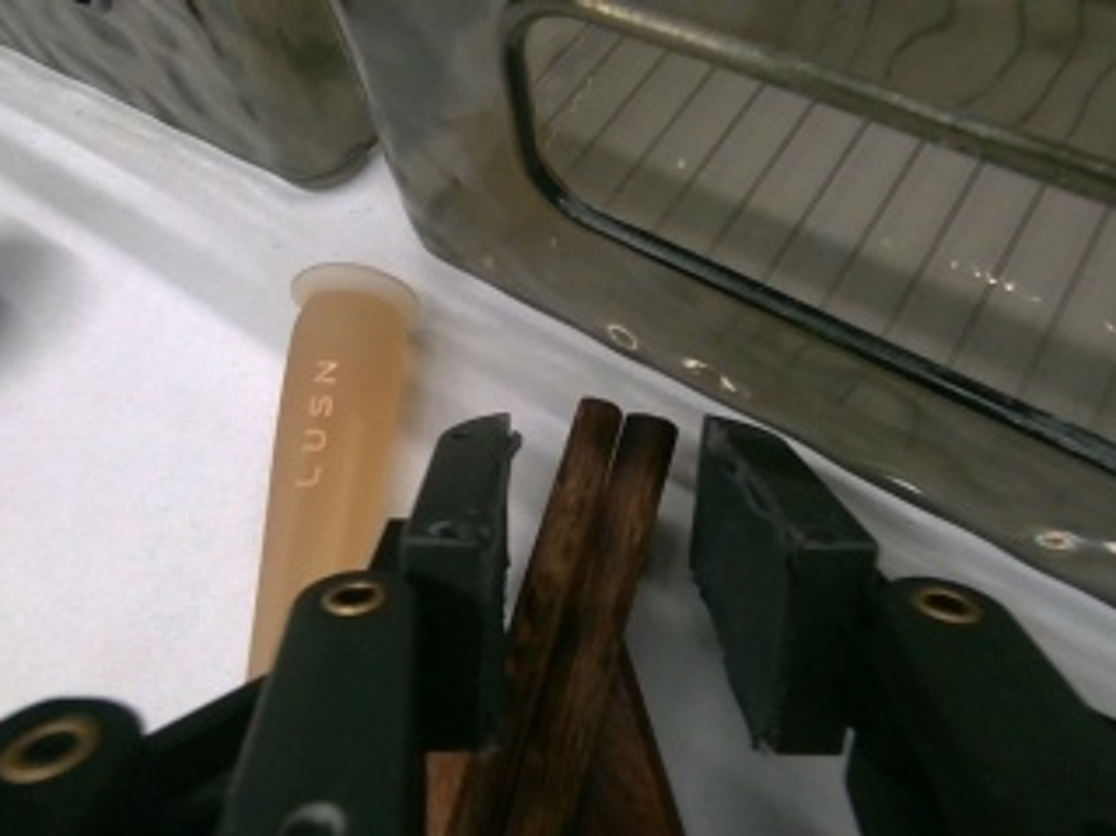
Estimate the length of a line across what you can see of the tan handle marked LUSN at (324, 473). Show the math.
True span ≈ 1.8 cm
Endpoints: (270, 466), (391, 483)
Span in pixels = √((391 − 270)² + (483 − 466)²) = 122 px
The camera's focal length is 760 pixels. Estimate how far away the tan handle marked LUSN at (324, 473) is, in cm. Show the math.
Distance from the camera = focal length × true span / span in pixels = 760 × 1.8 / 122 = 11.2 cm
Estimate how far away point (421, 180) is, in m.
0.116
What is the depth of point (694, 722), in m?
0.101
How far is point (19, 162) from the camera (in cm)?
16.6
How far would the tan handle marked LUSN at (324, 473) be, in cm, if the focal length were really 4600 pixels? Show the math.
Distance from the camera = focal length × true span / span in pixels = 4600 × 1.8 / 122 = 67.9 cm
